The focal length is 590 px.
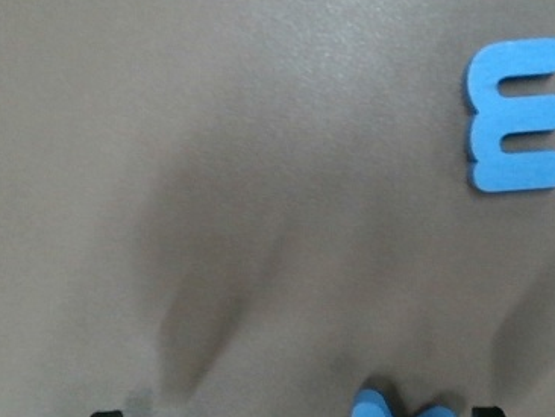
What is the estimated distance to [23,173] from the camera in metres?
0.163

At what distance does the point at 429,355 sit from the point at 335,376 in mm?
26

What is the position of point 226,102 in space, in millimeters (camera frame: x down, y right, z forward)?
(-27, -13, 153)

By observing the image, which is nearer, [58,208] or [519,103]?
[519,103]

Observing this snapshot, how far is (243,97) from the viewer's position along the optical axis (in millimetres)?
153

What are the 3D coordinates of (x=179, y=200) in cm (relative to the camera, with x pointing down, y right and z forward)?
(-0.2, -2.5, 15.9)

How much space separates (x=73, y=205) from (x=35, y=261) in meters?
0.019

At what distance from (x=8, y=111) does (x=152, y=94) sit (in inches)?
1.53

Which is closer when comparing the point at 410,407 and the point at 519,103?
the point at 519,103

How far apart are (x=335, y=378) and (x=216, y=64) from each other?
0.089 meters

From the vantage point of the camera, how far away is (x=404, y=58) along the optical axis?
146 millimetres

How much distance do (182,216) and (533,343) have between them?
0.327 feet

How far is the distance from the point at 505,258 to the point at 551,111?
0.040 metres

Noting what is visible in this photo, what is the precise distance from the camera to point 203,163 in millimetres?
156

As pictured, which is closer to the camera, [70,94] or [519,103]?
[519,103]

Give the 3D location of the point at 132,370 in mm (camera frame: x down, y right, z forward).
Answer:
(45, -40, 167)

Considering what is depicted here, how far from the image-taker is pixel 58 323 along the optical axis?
168 millimetres

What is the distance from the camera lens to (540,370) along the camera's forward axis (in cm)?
15.2

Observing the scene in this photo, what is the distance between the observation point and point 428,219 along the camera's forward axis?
15.1cm

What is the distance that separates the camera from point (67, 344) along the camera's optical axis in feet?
0.553

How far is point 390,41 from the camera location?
14.6cm
